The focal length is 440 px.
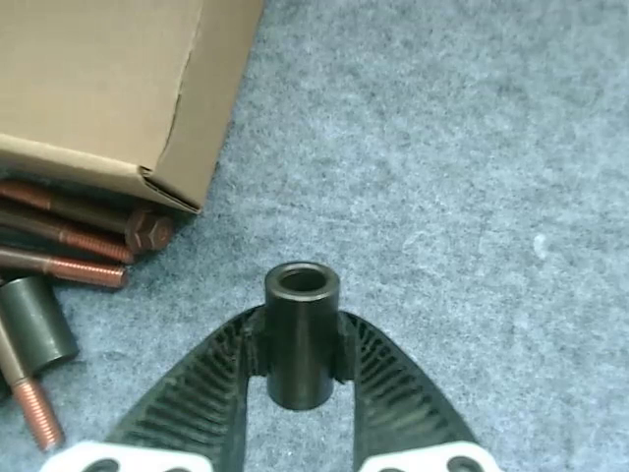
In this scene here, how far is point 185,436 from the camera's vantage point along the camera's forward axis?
0.260ft

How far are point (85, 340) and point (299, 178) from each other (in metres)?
0.11

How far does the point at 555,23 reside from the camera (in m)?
0.18

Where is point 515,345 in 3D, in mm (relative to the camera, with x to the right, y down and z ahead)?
(71, 41, 167)

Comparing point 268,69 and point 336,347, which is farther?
point 268,69

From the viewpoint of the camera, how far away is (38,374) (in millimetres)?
173

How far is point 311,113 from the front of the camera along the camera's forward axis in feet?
0.60

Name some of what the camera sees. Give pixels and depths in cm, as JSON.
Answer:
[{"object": "sleeve", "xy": [302, 343], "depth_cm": 11.0}]

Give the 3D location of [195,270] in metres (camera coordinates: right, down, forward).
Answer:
(-0.052, 0.014, 0.177)

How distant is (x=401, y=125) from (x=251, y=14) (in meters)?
0.07

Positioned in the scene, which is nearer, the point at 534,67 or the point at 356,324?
the point at 356,324

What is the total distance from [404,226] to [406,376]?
0.09 m

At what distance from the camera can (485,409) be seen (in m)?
0.17

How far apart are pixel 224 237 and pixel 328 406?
0.253 ft

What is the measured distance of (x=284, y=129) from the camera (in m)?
0.18

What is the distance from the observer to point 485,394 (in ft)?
0.54

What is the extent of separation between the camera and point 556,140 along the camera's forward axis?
17.5 cm
